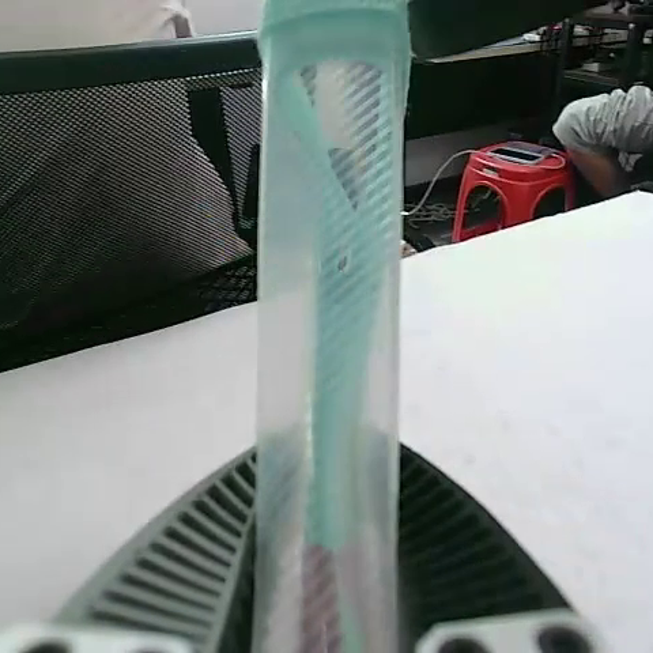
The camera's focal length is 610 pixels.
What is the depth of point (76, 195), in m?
0.583
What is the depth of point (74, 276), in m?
0.640
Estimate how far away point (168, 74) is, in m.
0.539
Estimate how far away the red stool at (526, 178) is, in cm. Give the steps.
True size ≈ 36.0 cm
Edges: (457, 198), (571, 166)
Size in the image = √((571 - 457)² + (198 - 166)²) = 118 px
Depth = focal length · true size / size in the image = 610 · 36.0 / 118 = 186.1 cm
